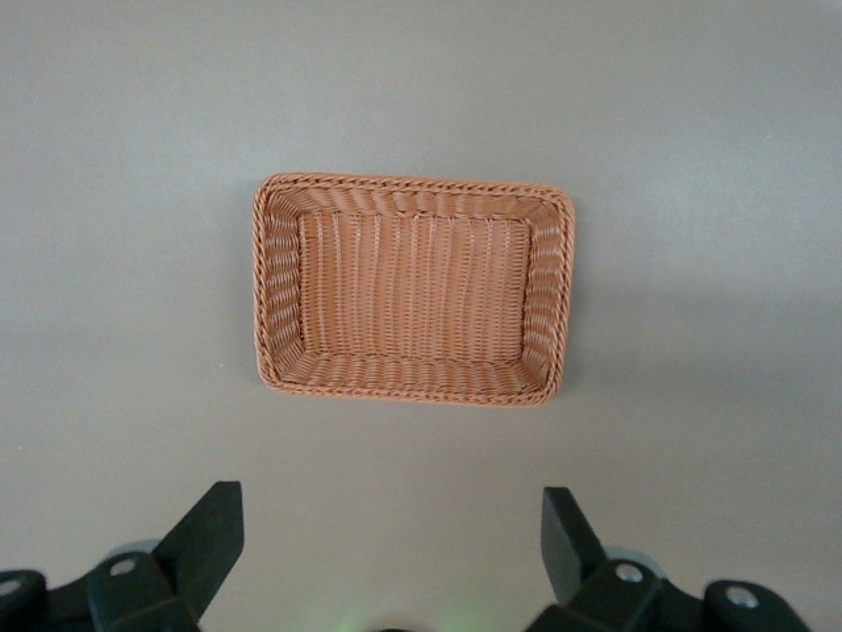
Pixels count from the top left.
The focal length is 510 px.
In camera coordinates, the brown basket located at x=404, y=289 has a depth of 0.618 metres.
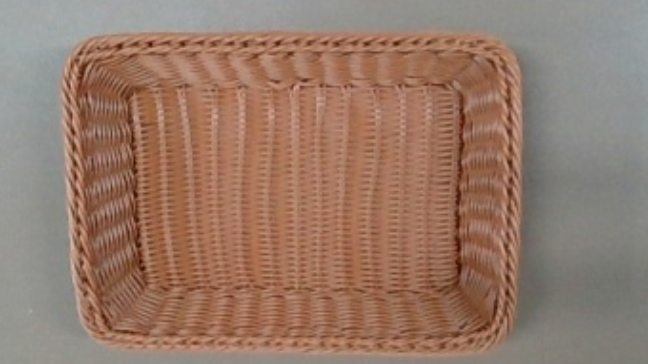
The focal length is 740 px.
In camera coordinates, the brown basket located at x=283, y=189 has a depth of 0.623 metres.
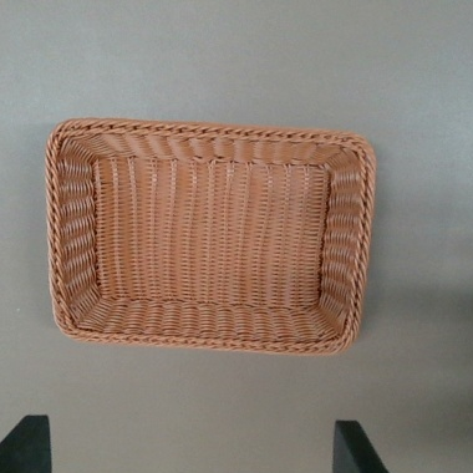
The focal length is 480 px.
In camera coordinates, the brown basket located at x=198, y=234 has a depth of 0.578 metres.
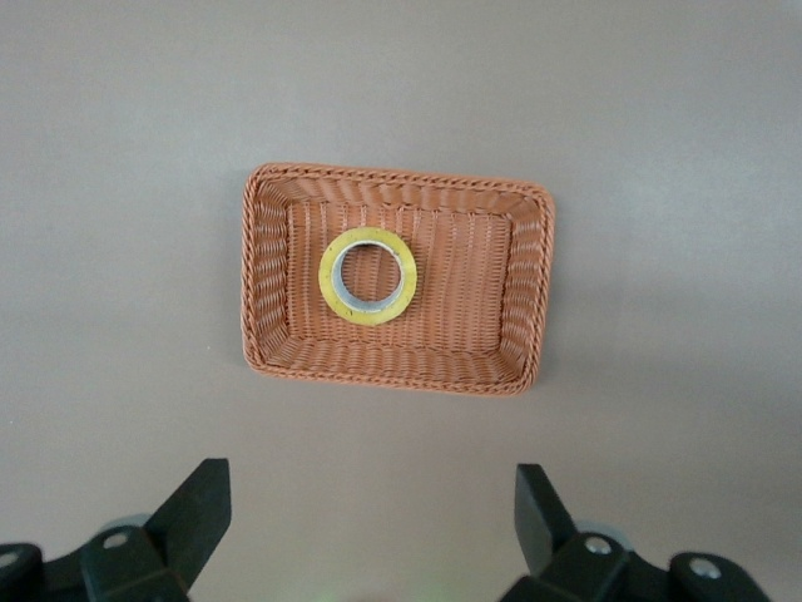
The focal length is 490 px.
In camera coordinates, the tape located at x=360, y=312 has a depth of 0.567 metres.
